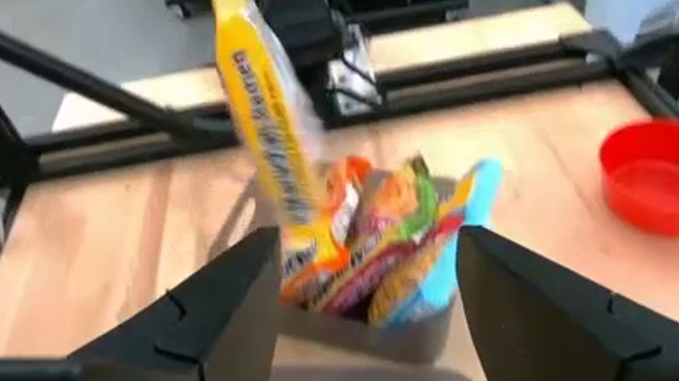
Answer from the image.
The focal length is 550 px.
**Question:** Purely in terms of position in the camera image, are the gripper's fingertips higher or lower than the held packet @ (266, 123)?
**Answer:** lower

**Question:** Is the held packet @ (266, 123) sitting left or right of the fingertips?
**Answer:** left

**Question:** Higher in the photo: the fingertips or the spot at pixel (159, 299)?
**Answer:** the fingertips

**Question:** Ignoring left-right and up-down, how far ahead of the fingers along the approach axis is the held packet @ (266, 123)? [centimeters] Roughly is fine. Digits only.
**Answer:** 18

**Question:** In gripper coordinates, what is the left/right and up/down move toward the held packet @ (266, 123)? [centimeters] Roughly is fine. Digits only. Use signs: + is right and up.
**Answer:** [-4, -3]

